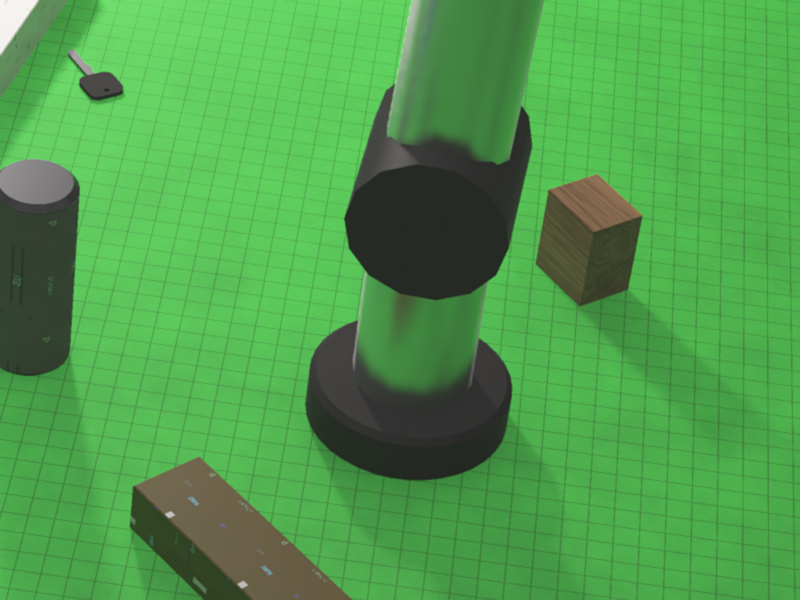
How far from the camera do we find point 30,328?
198.1cm

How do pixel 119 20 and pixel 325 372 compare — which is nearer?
pixel 325 372

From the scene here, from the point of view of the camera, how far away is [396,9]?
237.6 centimetres

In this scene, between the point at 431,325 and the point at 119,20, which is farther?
the point at 119,20

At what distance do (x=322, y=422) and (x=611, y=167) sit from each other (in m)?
0.375

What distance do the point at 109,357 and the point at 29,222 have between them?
13.7 cm

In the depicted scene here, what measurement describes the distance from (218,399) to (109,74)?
0.347 m

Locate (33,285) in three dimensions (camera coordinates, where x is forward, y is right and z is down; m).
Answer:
(1.960, -0.222, -0.009)

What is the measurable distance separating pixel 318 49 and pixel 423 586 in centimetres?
55.2

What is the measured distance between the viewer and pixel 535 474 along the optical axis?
6.530ft

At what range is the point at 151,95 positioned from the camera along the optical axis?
2257 mm

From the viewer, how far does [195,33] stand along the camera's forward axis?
2.323 meters

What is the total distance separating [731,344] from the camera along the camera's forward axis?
2.112 metres

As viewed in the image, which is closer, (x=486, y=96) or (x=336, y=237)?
(x=486, y=96)

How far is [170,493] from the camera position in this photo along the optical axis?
6.199 feet

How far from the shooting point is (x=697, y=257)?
218.1 centimetres

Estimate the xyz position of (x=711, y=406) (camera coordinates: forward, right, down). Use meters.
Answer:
(2.060, 0.198, 0.068)
